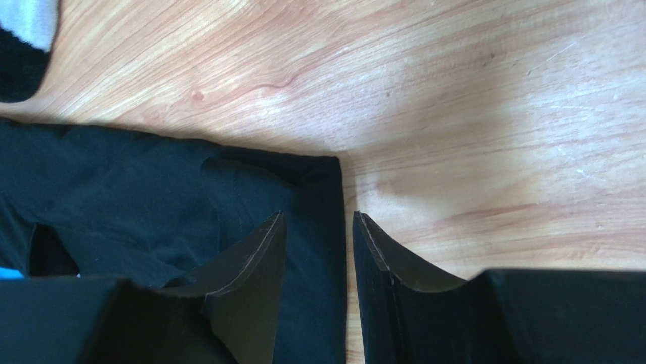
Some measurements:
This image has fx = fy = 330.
i need the depth for the wooden tabletop at pixel (456, 114)
(in inches) Digits only. 5
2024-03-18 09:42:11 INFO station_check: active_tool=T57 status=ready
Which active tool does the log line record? The log line records the active tool as T57.
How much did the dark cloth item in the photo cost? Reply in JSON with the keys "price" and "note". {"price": null, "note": "The photo can't show what it cost."}
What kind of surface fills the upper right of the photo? It is a light brown surface with a wood grain.
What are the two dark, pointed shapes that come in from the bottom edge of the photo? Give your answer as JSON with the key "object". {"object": "gripper fingers"}
